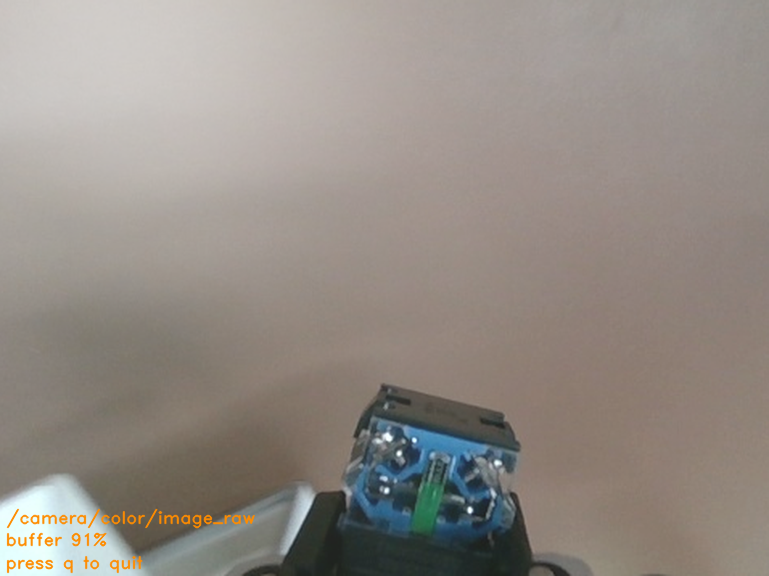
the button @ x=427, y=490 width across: 3.4 centimetres.
